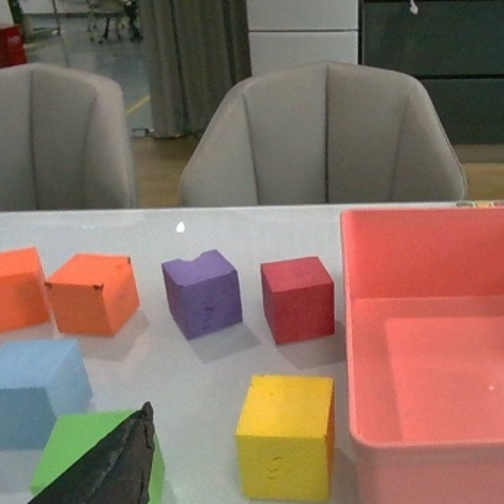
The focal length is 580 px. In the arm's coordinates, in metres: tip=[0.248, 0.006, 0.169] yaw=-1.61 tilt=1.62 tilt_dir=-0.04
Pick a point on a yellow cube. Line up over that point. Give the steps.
Yellow cube: at (287, 434)
Spot straight below the gripper: below the picture
Offset right in the picture ≈ -0.038 m
Offset up in the picture ≈ 0.212 m
Picture right, in the arm's axes = (cos(yaw), sin(yaw)) = (cos(-1.61), sin(-1.61)) = (-0.039, -0.999)
Picture up, in the arm's axes = (-sin(yaw), cos(yaw)) = (0.999, -0.039)
Move = offset right × picture right + offset up × picture up = -0.038 × (-0.039, -0.999) + 0.212 × (0.999, -0.039) = (0.213, 0.030) m
New position = tip + move = (0.248, 0.006) + (0.213, 0.030) = (0.461, 0.036) m
Distance to move = √(0.213² + 0.030²) = 0.215 m
Already lined up (within 0.02 m)? 0.215 ≥ 0.02, so no
